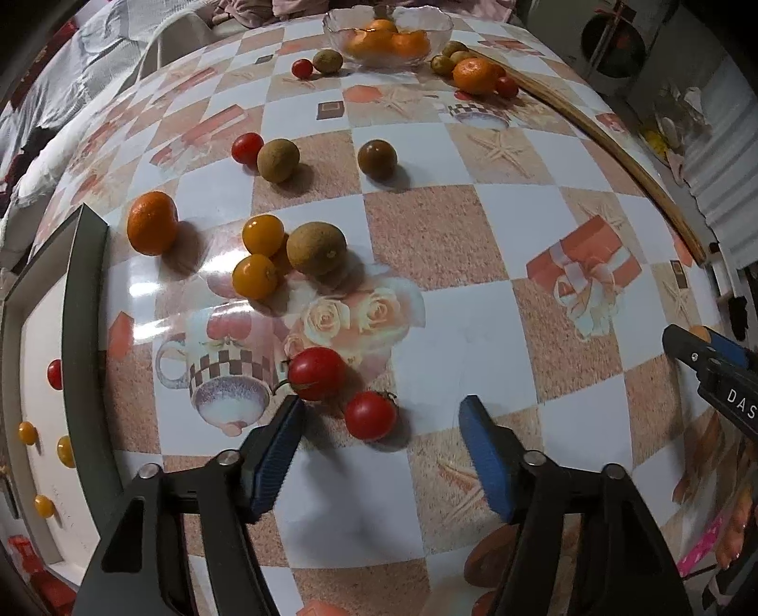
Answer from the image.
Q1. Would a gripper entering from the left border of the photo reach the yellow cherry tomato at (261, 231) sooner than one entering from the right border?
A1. Yes.

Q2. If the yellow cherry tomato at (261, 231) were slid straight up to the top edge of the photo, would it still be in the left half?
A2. Yes.

